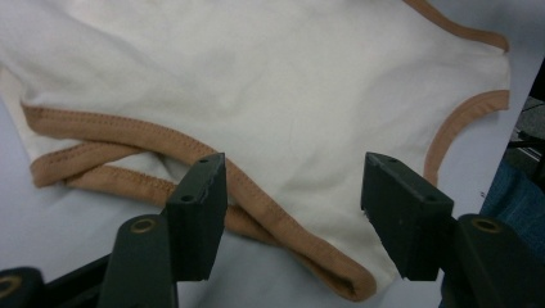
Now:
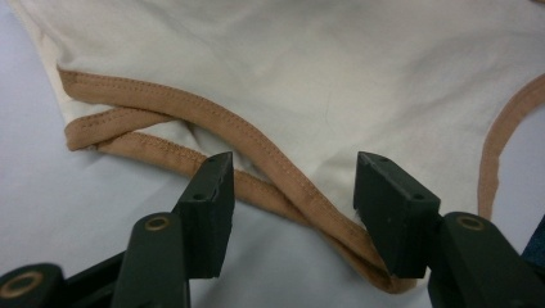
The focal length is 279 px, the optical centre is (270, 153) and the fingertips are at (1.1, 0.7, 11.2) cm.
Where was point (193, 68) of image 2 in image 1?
[162, 101]
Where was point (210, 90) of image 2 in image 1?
[180, 122]
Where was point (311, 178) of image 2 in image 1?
[278, 201]
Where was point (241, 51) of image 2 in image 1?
[207, 84]
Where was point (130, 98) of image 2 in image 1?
[100, 131]
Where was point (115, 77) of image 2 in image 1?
[83, 112]
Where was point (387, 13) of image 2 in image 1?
[339, 46]
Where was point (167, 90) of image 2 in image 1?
[138, 123]
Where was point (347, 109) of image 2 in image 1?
[308, 136]
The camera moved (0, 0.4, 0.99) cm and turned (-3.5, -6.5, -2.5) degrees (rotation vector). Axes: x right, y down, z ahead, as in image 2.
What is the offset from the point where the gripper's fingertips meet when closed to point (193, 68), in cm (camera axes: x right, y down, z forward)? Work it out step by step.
In image 1: (162, 101)
Lens distortion: small
Without the rotation = (162, 101) rotated by (3.5, 6.5, 2.5) degrees = (198, 81)
Shift in y = 81 − 68 = 13 px
Pixels from centre = 81 − 153 = -72 px
Depth = (focal length × move down − pixels from centre × move ahead) / shift = (279 × 0.4 − (-72) × 0.99) / 13 = (111.6 − (-71.28)) / 13 = 182.88 / 13 = 14.1 cm
Right of the camera = (x − centre x) × depth / focal length = (193 − 270) × 14.1 / 279 = -3.9 cm
Down from the camera = (y − centre y) × depth / focal length = (68 − 153) × 14.1 / 279 = -4.3 cm
From the fingertips = (right, down, depth) − fingertips = (-3.9, -4.3, 14.1) − (1.1, 0.7, 11.2) = (-5.0, -5.0, 2.9) cm
Between the fingers? no
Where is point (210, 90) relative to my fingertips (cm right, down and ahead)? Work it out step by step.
In image 1: (180, 122)
Lens distortion: small
Without the rotation = (180, 122) rotated by (3.5, 6.5, 2.5) degrees = (215, 103)
Shift in y = 103 − 90 = 13 px
Pixels from centre = 103 − 153 = -50 px
Depth = (focal length × move down − pixels from centre × move ahead) / shift = (279 × 0.4 − (-50) × 0.99) / 13 = (111.6 − (-49.5)) / 13 = 161.1 / 13 = 12.4 cm
Right of the camera = (x − centre x) × depth / focal length = (210 − 270) × 12.4 / 279 = -2.7 cm
Down from the camera = (y − centre y) × depth / focal length = (90 − 153) × 12.4 / 279 = -2.8 cm
From the fingertips = (right, down, depth) − fingertips = (-2.7, -2.8, 12.4) − (1.1, 0.7, 11.2) = (-3.8, -3.5, 1.2) cm
Between the fingers? no
